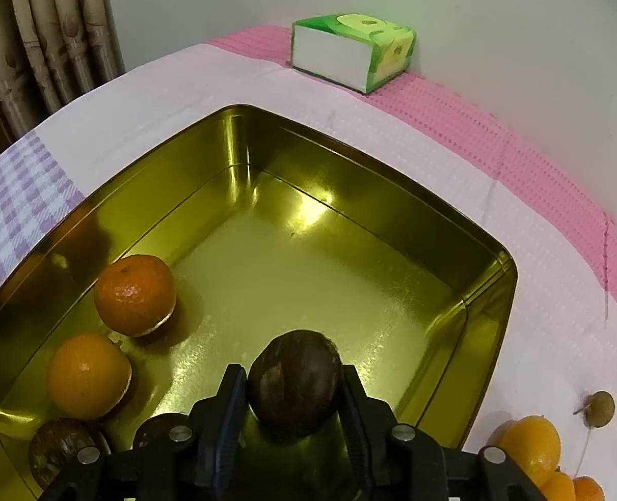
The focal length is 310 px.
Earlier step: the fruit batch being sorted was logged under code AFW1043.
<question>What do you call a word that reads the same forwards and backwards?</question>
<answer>A palindrome</answer>
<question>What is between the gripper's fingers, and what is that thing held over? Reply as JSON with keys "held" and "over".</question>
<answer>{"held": "dark brown round fruit", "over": "gold tray"}</answer>
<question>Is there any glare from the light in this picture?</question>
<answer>Yes, a bright reflection shows on the shiny metal surface.</answer>
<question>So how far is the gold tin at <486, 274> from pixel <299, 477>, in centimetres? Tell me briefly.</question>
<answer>Approximately 12.9 cm.</answer>
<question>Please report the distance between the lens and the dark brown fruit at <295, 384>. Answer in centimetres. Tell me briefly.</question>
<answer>9.4 cm.</answer>
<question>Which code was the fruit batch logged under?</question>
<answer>The fruit batch was logged under code AFW1043.</answer>
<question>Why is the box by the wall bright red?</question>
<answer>The box by the wall isn't red; it is green and white.</answer>
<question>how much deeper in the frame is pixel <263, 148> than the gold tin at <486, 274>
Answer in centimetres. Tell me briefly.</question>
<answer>4.3 cm.</answer>
